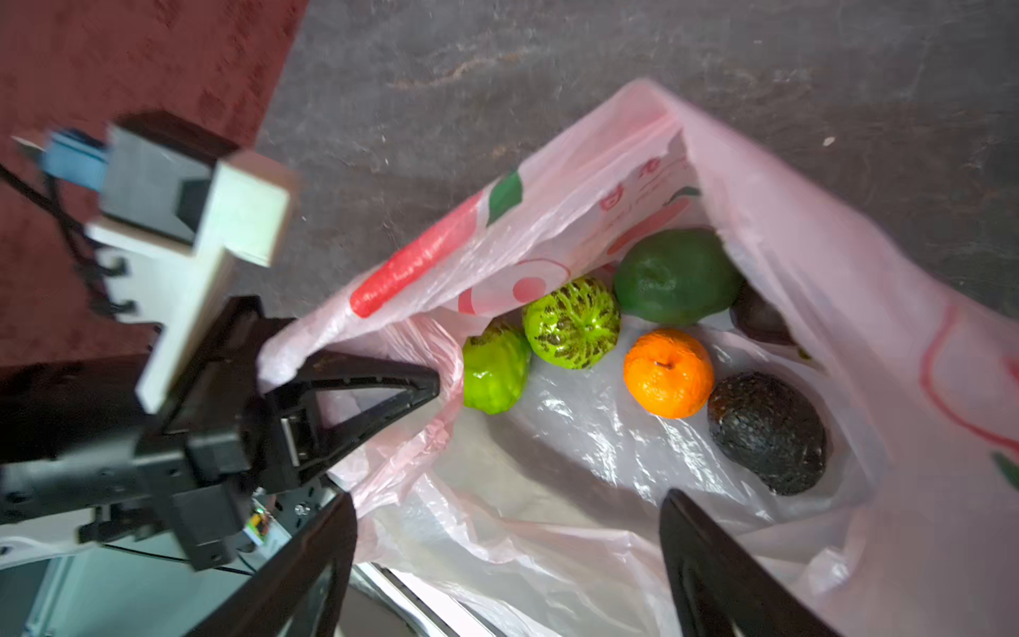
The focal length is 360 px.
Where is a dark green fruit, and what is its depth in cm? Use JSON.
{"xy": [769, 434], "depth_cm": 21.6}
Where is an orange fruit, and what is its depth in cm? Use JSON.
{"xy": [666, 368], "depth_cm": 24.9}
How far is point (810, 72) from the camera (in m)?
0.276
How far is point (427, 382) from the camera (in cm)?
18.3
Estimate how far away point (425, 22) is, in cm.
43.1
